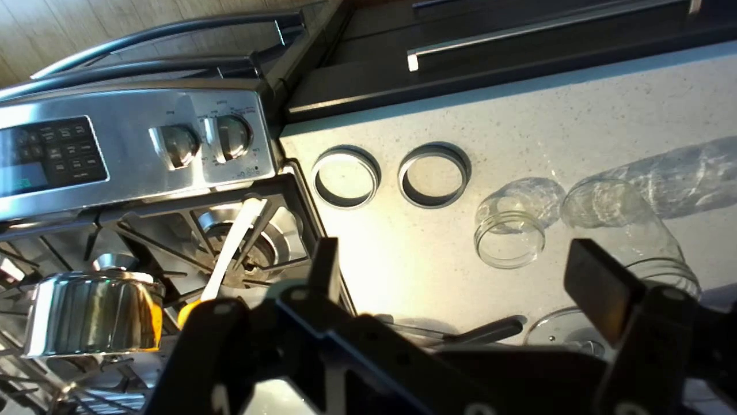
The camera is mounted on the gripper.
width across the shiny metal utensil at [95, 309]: 11.1 cm.
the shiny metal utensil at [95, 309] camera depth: 57.5 cm.
